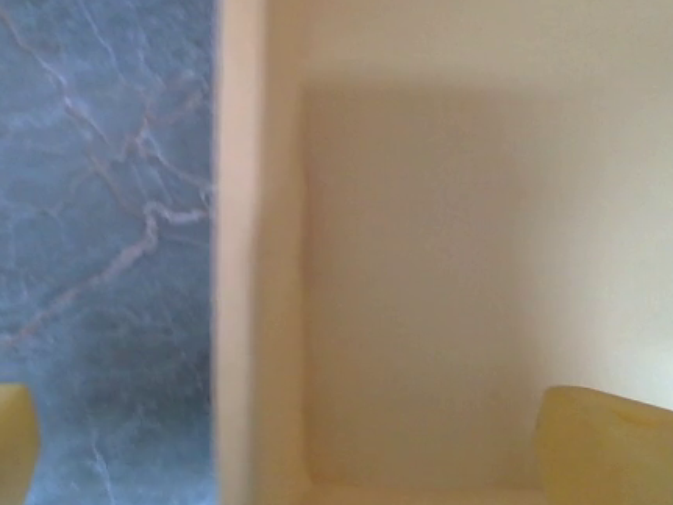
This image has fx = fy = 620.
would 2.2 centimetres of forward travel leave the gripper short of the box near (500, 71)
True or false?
true
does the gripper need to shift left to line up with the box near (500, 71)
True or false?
false
